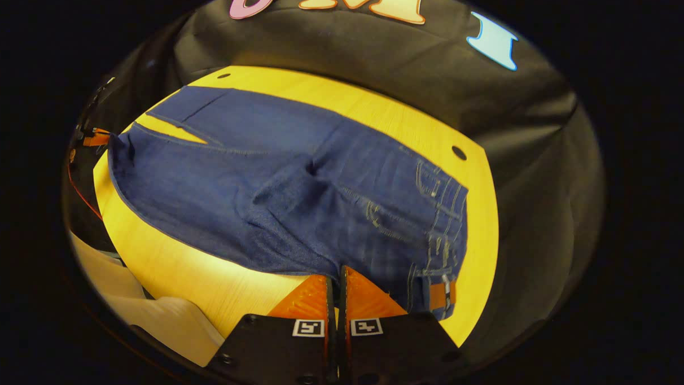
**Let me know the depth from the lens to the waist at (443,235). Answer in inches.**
roughly 9.9 inches

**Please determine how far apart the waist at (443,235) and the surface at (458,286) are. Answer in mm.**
roughly 107 millimeters

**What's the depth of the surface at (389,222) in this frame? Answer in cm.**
roughly 25.1 centimeters

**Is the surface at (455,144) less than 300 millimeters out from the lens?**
no

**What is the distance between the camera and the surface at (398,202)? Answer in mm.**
roughly 274 millimeters

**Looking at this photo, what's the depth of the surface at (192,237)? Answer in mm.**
roughly 181 millimeters

